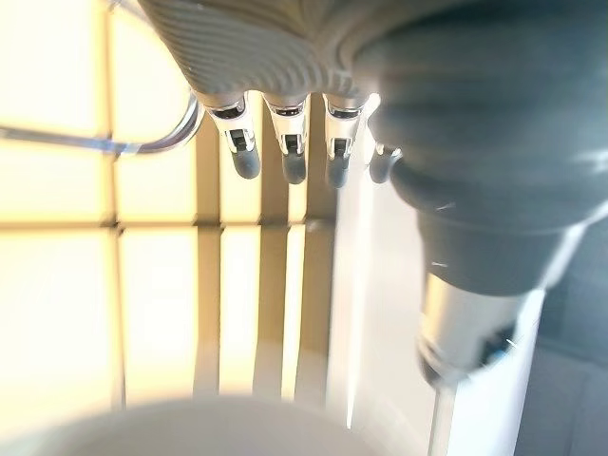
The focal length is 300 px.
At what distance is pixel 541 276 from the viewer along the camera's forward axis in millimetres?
59

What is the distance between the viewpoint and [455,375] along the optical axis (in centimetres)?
9.4

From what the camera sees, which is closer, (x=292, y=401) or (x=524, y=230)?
(x=524, y=230)

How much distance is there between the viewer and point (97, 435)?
6.0 cm

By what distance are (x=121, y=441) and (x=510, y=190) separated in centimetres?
8.7

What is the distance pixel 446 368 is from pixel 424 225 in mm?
54

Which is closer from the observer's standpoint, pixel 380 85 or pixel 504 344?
pixel 380 85

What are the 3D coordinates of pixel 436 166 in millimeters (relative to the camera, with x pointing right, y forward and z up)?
(22, 53, 14)

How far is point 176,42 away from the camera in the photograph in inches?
2.42

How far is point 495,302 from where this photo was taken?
2.85 inches

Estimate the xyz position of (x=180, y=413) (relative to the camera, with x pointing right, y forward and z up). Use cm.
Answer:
(-3.0, 6.9, -3.9)

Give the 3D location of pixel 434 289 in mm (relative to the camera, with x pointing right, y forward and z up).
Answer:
(34, 81, -12)

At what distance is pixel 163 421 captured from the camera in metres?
0.07

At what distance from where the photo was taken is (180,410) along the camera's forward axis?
6.9cm

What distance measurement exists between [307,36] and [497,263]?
5.8cm

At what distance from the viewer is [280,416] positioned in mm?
76

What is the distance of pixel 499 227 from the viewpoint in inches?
2.13

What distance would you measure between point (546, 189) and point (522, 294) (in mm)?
27
